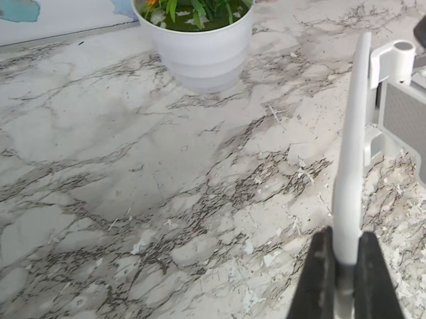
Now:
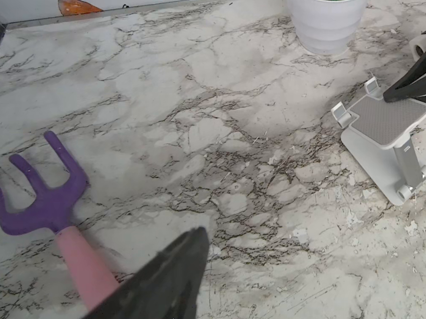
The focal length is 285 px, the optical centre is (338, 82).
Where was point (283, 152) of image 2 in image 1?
[154, 231]
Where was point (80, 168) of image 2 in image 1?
out of view
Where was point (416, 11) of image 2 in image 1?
[317, 30]
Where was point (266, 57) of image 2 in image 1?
[131, 107]
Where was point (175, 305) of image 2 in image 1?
on the gripper
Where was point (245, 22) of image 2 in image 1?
[102, 65]
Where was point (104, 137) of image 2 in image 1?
out of view
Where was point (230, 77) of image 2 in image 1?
[76, 142]
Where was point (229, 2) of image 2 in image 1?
[80, 41]
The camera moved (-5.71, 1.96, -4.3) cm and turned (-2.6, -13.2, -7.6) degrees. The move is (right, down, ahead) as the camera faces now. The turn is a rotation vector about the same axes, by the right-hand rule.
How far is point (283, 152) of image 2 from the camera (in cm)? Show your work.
Match in image 1: (154, 231)
Lens distortion: small, but non-square pixels can throw off triangulation
Estimated depth: about 36.5 cm
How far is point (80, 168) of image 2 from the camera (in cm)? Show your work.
Match in image 1: out of view, so can't triangulate
Estimated depth: about 32.5 cm
